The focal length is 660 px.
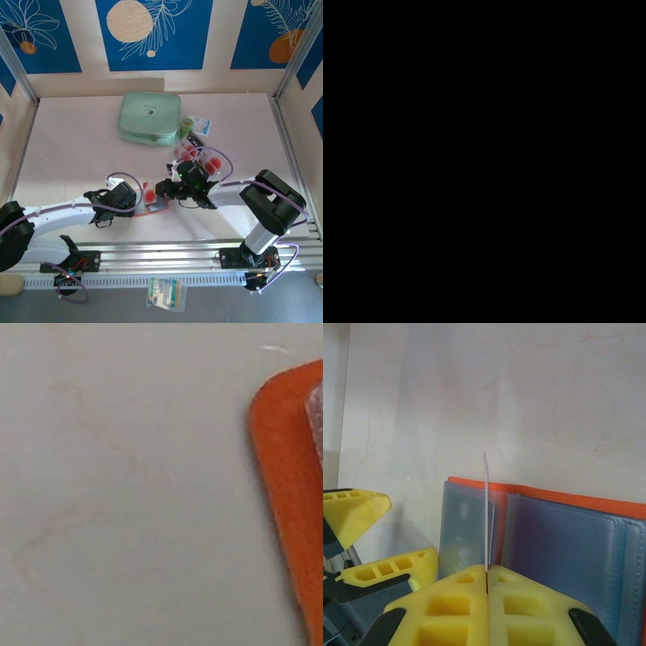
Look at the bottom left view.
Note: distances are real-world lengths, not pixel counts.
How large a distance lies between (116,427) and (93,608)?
2.9 centimetres

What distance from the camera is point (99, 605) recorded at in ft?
0.343

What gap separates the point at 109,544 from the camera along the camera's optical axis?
0.345 feet

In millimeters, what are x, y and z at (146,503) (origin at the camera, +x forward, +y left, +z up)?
(106, 3, -3)

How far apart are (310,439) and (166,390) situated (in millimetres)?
24

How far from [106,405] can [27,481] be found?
18 mm

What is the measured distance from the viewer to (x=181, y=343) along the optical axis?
0.108 meters

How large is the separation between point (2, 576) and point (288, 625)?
4.6cm

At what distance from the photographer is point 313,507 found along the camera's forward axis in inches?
4.22

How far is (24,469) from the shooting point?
0.343 feet

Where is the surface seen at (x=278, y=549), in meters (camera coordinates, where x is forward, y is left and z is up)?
(0.108, -0.018, -0.010)

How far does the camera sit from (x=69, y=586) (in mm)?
104

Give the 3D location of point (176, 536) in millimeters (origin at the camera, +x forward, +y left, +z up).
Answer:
(106, -2, -8)

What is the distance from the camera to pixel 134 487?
10.6 centimetres

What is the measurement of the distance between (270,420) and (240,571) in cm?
2.4

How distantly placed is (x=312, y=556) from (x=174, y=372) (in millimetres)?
36

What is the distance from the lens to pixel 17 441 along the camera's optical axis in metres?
0.105

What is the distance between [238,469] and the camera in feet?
0.354
